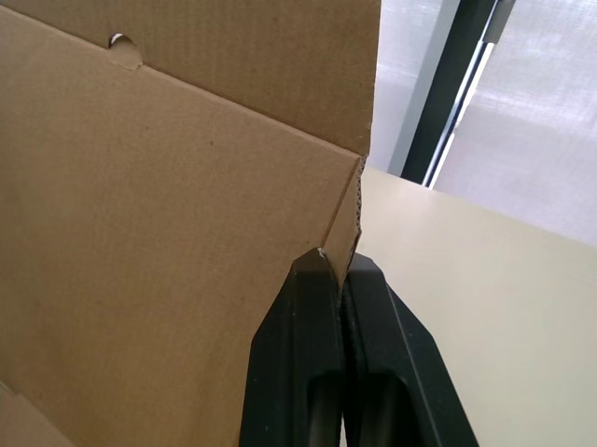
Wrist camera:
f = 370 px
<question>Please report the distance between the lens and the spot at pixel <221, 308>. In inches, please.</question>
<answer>About 4.6 in from the camera.</answer>
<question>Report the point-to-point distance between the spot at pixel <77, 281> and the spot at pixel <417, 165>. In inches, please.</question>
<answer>About 27.4 in.</answer>
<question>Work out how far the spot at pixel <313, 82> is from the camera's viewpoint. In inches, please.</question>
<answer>That's 3.7 in.</answer>
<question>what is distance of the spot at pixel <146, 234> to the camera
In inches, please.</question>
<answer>Approximately 5.0 in.</answer>
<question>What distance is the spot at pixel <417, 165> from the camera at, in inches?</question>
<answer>I'd say 29.2 in.</answer>
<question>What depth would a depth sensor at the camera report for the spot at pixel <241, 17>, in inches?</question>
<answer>I'd say 3.8 in.</answer>
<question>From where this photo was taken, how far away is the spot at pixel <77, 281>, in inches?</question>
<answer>I'd estimate 5.7 in.</answer>
